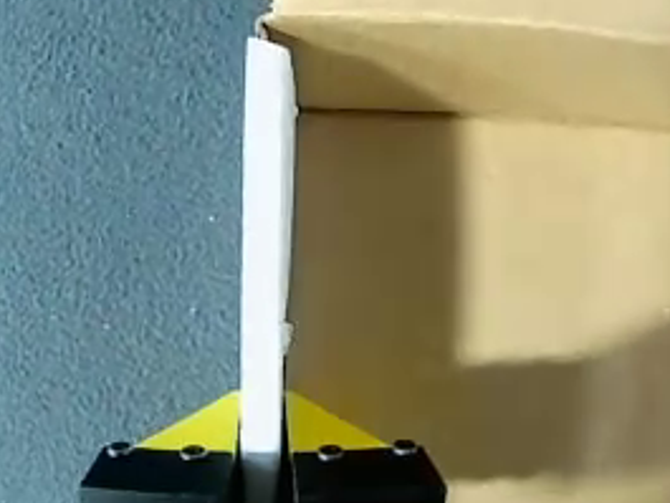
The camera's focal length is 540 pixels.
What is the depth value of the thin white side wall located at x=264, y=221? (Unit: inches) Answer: 3.3 in.
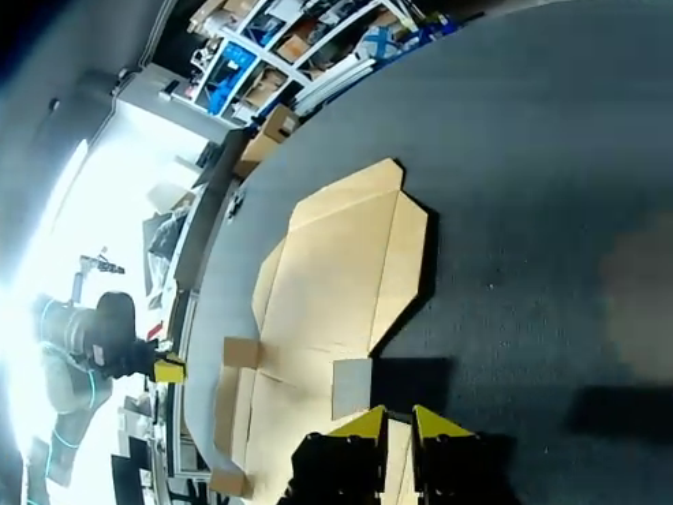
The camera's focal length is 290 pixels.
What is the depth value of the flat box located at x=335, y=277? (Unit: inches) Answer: 10.3 in.
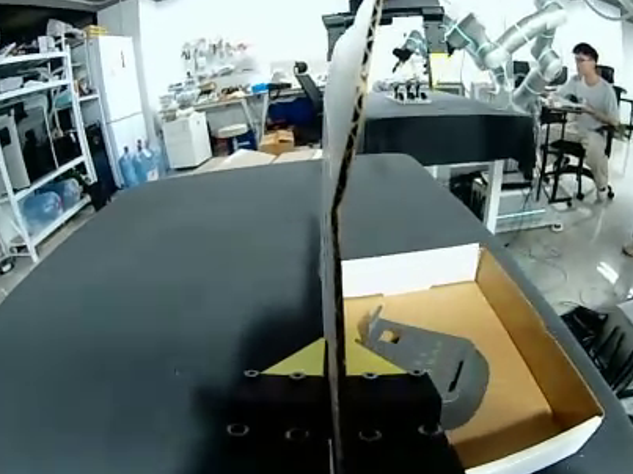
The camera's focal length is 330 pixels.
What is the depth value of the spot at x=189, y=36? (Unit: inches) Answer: 165.4 in.
